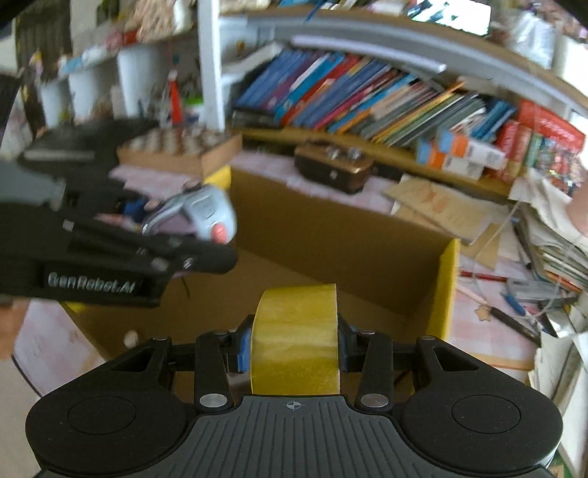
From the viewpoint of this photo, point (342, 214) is 24 cm away.
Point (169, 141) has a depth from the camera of 53 cm.
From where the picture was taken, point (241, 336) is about 10 cm away.
